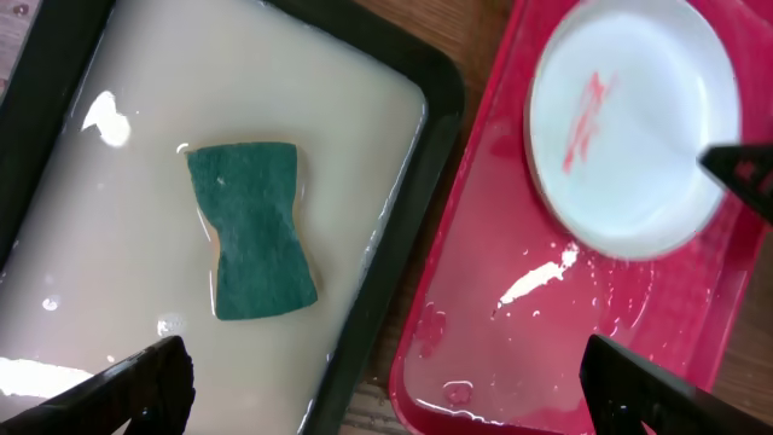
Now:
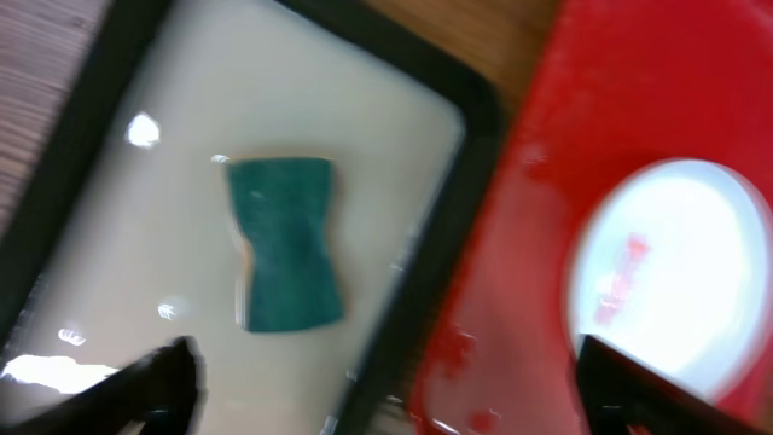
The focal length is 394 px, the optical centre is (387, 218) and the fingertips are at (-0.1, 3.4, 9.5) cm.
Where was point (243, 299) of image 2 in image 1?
[215, 287]
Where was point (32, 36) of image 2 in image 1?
out of view
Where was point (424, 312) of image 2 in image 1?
[397, 291]
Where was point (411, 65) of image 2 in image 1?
[372, 46]
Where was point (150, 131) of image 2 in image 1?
[109, 120]
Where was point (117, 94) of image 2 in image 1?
[72, 84]
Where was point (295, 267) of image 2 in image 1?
[265, 253]
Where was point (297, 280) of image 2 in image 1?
[268, 265]
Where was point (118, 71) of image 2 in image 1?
[70, 59]
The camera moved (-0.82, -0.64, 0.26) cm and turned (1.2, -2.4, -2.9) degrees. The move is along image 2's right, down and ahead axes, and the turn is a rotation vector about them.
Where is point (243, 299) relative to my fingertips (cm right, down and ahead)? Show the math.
Match in image 1: (215, 287)
Lens distortion: small
With the camera's turn undone = (215, 287) rotated by (-1.2, 2.4, 2.9) degrees = (230, 286)
Parallax in x = 230 - 243 = -13 px
Pixels from centre = 230 - 387 = -157 px
Depth = (focal length × move right - pixels from centre × move ahead) / parallax = (394 × (-0.82) - (-157) × 0.26) / (-13) = (-323.08 - (-40.82)) / (-13) = -282.26 / (-13) = 21.7 cm
Right of the camera = (x - centre x) × depth / focal length = (243 - 387) × 21.7 / 394 = -7.9 cm
Down from the camera = (y - centre y) × depth / focal length = (299 - 218) × 21.7 / 394 = 4.5 cm
Offset = (right, down, depth) - fingertips = (-7.9, 4.5, 21.7) - (-0.1, 3.4, 9.5) = (-7.8, 1.1, 12.2) cm
Would the fingertips close on that exact spot? no
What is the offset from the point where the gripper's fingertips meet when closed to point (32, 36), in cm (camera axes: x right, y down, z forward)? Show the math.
Match in image 1: out of view, so can't triangulate
Estimated depth ≈ 18.5 cm
Right of the camera ≈ -16.9 cm
Down from the camera ≈ -8.7 cm
Offset = (right, down, depth) - fingertips = (-16.9, -8.7, 18.5) - (-0.1, 3.4, 9.5) = (-16.8, -12.1, 9.0) cm
Would the fingertips close on that exact spot? no
